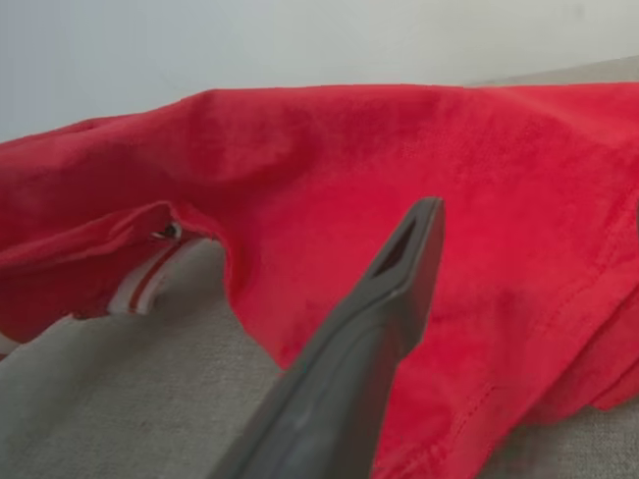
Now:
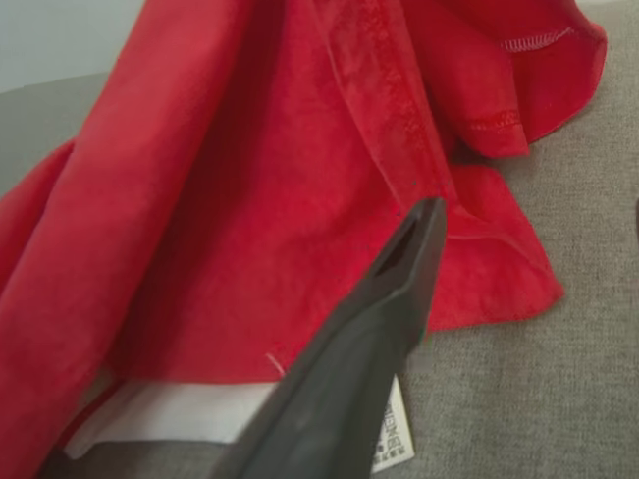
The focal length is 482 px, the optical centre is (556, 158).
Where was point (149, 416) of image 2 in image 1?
hidden
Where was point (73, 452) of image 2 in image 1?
hidden
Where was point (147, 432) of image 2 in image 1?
hidden
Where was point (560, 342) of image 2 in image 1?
out of view
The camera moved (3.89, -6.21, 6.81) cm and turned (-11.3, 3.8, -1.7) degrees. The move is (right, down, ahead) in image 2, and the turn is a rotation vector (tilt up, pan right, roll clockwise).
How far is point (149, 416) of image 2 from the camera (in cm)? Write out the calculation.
Match in image 1: hidden, so can't triangulate
Depth ≈ 14.1 cm
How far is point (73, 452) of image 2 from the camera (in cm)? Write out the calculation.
Match in image 1: hidden, so can't triangulate
Depth ≈ 13.6 cm
